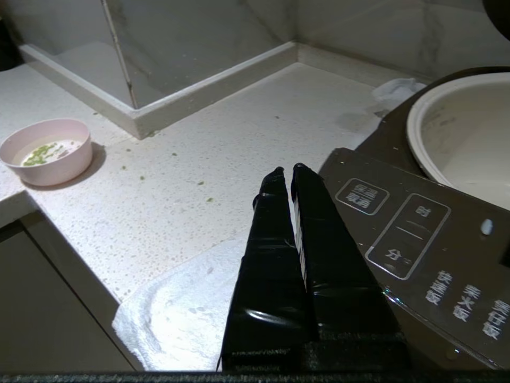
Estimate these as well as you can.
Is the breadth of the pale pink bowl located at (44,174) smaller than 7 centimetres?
nope
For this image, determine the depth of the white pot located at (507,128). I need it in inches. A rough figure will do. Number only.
14
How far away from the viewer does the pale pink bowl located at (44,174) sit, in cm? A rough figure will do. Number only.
47
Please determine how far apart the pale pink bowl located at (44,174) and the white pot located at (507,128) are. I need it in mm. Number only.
571
